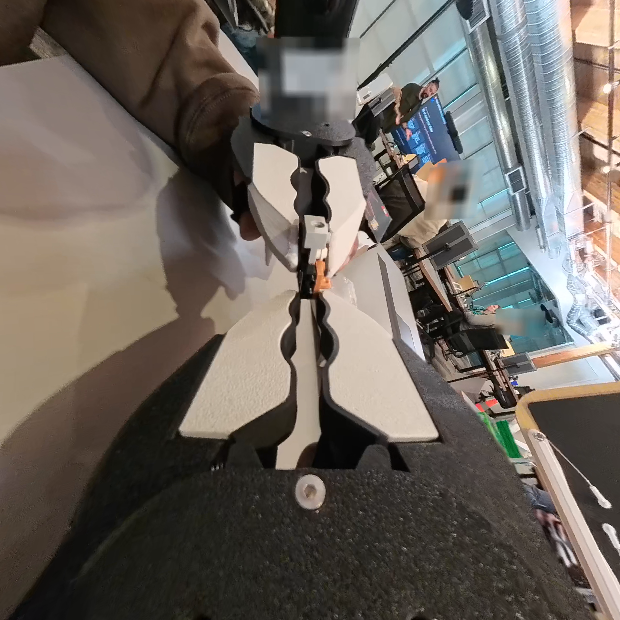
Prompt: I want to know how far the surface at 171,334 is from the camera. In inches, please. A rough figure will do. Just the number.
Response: 7

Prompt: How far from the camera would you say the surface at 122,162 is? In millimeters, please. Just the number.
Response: 206

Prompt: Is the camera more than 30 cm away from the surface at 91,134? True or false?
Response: false

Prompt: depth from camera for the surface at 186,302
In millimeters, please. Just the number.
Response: 202

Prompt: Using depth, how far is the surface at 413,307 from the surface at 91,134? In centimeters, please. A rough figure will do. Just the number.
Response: 469

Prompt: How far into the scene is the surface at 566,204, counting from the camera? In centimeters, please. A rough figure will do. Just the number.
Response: 466

